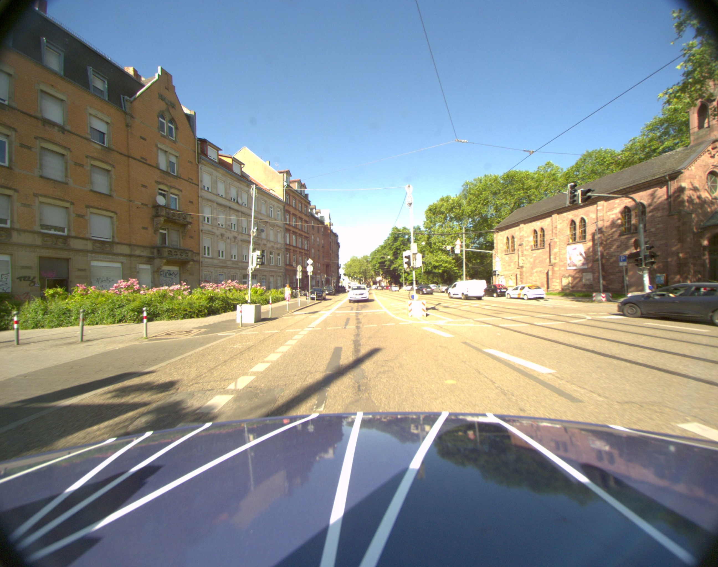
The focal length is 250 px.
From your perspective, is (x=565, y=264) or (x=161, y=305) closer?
(x=161, y=305)

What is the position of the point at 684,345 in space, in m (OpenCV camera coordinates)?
(8.81, 1.62, 6.85)

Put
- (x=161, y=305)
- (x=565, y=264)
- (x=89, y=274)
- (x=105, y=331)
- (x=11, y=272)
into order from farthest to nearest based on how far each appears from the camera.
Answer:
(x=565, y=264)
(x=89, y=274)
(x=11, y=272)
(x=161, y=305)
(x=105, y=331)

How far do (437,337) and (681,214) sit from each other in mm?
24707

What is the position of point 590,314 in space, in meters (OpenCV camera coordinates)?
(13.47, 1.63, 14.75)

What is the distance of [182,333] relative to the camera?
9.08 metres

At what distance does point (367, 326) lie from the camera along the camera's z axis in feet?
36.3

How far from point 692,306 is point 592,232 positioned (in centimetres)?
2062

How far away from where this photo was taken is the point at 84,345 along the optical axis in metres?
7.38

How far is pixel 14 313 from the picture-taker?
994 centimetres

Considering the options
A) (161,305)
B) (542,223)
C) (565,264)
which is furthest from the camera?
(542,223)

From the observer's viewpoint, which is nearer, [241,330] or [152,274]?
[241,330]

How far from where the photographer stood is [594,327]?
10.1m

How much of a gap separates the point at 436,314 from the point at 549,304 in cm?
1355

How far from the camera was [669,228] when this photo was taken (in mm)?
19191

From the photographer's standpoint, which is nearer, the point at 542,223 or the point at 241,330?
the point at 241,330

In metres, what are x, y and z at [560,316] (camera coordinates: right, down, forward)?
(10.52, 1.61, 13.28)

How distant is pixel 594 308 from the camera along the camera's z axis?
1832 cm

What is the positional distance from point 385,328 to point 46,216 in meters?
21.7

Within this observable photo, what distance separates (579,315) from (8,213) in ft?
106

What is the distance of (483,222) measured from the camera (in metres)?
48.2

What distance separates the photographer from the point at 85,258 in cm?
1704

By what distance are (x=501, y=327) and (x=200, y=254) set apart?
26.9 metres
